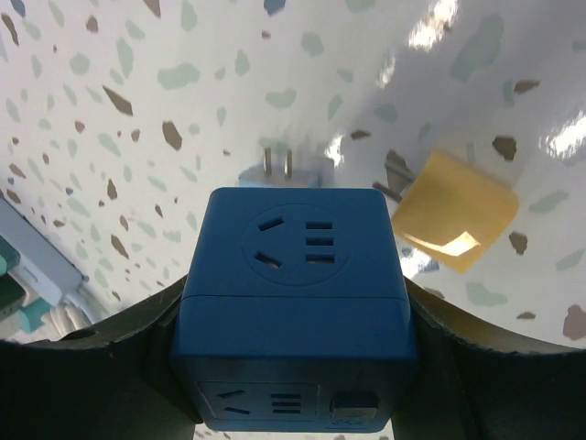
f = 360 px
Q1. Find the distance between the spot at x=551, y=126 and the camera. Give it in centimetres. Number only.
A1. 14.7

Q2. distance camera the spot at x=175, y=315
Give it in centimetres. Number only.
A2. 9.0

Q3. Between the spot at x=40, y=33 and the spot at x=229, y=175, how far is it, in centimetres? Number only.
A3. 16.1

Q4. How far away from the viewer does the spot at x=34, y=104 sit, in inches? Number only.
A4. 10.8

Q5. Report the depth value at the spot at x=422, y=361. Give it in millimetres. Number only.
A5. 85

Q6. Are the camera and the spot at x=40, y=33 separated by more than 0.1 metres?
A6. yes

